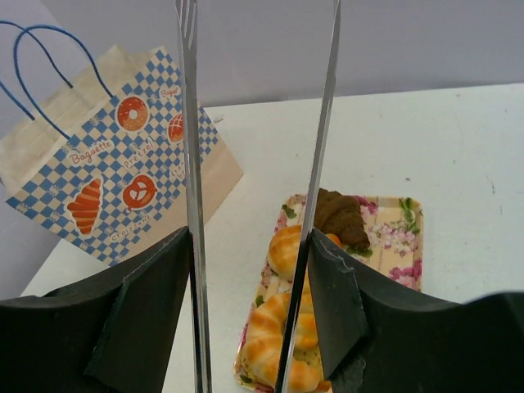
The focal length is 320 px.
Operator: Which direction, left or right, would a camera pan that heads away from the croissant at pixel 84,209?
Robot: right
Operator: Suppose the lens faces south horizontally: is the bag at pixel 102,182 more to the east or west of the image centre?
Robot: east
